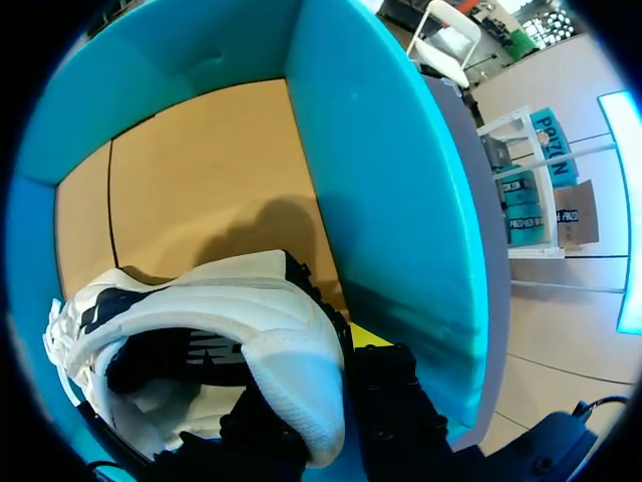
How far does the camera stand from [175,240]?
0.14 metres

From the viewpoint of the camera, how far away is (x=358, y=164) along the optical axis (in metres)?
0.10

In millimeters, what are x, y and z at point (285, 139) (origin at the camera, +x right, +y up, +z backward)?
(-45, 97, -169)

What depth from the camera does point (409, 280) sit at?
0.09 meters

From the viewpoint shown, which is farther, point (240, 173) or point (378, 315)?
point (240, 173)

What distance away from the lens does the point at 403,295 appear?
0.318 feet

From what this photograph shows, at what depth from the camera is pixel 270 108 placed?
164 millimetres

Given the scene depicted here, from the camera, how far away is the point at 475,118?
144.6 centimetres

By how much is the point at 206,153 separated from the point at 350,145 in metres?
0.13

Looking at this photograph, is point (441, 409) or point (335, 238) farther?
point (335, 238)

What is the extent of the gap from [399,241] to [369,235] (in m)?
0.03

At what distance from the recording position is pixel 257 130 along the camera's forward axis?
0.528ft

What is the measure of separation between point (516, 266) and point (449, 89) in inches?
63.33

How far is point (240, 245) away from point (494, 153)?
1427mm

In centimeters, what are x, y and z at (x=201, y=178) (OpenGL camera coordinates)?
(-11.4, 5.8, -14.7)

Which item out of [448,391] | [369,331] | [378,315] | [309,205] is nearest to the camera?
[448,391]

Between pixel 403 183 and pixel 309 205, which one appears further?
pixel 309 205

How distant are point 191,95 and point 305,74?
0.12 m

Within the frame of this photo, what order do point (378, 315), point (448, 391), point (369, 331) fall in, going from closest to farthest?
point (448, 391)
point (378, 315)
point (369, 331)

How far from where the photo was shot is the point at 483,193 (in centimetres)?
26.1

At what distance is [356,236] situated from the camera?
0.423 feet

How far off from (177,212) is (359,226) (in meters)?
0.15

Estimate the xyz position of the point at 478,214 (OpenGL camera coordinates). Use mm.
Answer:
(210, 48, -254)
